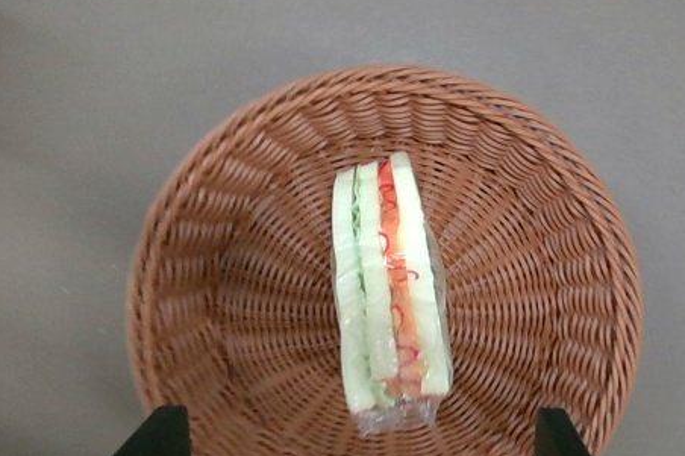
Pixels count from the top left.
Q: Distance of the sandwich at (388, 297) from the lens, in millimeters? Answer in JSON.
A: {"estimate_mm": 283}
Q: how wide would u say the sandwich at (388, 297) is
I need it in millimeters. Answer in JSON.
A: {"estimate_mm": 54}
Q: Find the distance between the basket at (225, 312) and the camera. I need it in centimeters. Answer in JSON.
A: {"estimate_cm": 37.4}
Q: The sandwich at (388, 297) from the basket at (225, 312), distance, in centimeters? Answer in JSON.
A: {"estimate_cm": 14.3}
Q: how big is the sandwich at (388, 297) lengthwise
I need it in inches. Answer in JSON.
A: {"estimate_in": 5.7}
